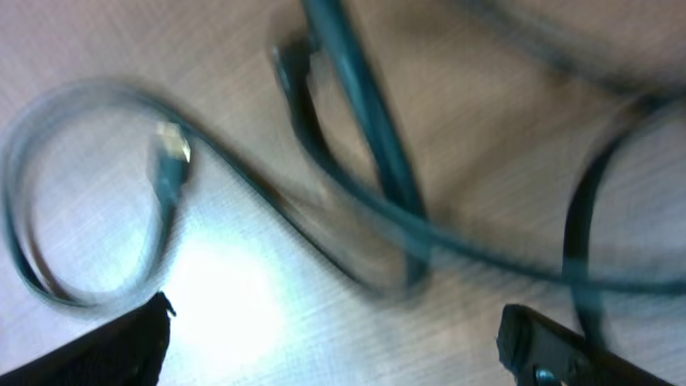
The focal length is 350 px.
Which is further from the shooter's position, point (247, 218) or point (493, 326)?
point (247, 218)

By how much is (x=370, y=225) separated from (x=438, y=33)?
77 millimetres

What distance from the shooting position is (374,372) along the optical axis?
140 mm

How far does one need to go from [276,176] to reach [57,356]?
9.7 centimetres

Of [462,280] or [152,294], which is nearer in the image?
[462,280]

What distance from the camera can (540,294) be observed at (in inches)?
4.86

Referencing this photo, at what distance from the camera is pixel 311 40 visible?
143mm

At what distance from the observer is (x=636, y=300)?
0.116 meters

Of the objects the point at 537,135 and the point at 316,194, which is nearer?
the point at 537,135

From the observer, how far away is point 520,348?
8.9cm

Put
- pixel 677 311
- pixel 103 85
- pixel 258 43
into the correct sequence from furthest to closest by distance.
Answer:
pixel 103 85
pixel 258 43
pixel 677 311

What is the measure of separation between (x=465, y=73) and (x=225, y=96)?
0.100 metres

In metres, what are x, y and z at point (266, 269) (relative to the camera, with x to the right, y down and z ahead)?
(-0.033, 0.033, 0.152)

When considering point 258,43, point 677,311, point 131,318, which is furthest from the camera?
point 258,43

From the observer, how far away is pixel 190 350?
0.538 ft

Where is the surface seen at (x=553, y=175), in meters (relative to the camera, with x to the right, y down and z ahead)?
(0.073, -0.006, 0.121)

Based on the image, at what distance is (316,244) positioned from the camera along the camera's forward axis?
0.476 ft

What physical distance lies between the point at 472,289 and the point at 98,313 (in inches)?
7.22

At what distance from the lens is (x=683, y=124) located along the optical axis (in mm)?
111

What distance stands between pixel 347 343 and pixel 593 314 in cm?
8.9

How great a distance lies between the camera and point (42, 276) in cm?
18.8

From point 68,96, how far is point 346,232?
16.4 centimetres

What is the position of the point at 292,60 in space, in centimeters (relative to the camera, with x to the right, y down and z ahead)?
(-2.1, -5.5, 14.5)
